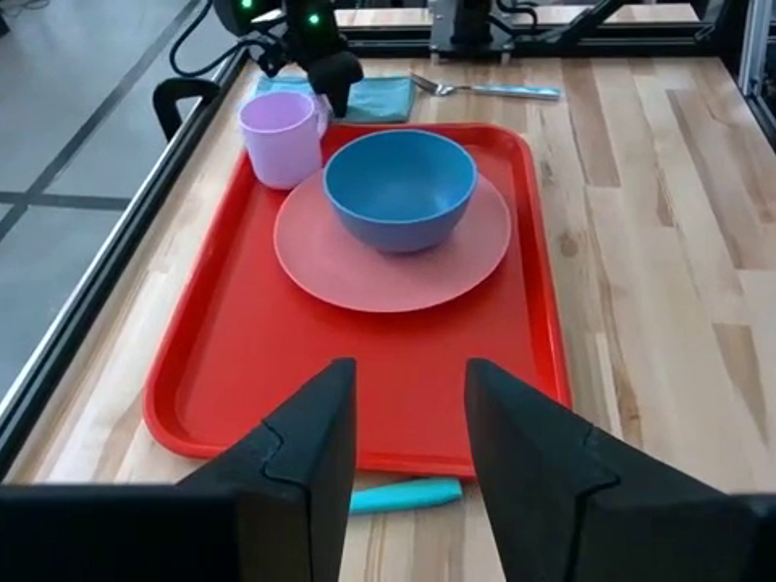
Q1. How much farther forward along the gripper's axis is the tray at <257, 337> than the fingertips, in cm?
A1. 35.3 cm

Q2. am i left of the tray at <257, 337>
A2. no

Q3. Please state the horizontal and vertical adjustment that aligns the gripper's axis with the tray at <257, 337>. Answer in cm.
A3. 11.7 cm left and 15.0 cm down

